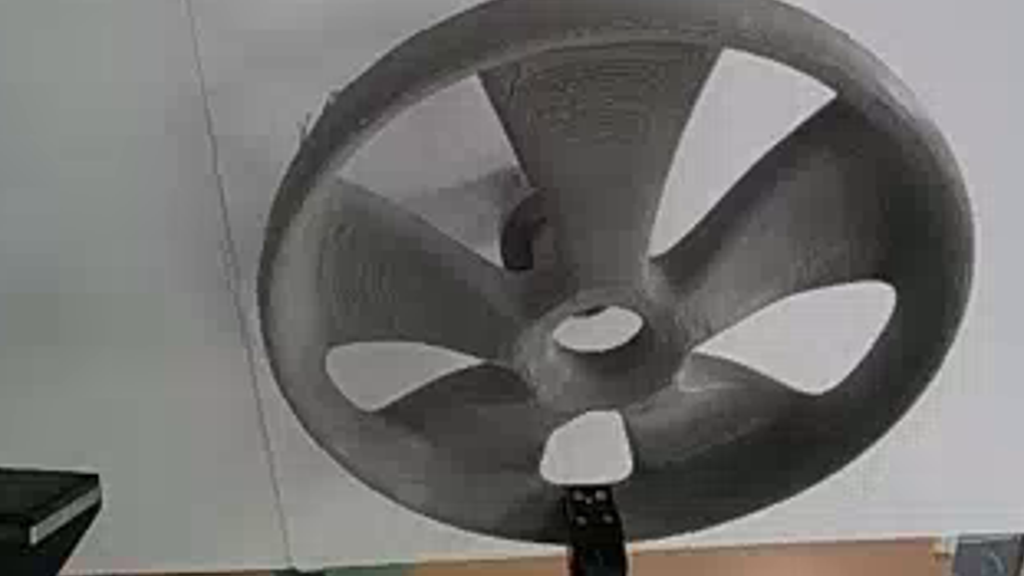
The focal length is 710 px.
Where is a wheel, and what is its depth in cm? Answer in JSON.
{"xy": [828, 192], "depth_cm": 27.9}
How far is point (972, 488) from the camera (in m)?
0.52
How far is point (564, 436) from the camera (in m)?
0.49
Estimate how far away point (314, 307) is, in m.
0.31
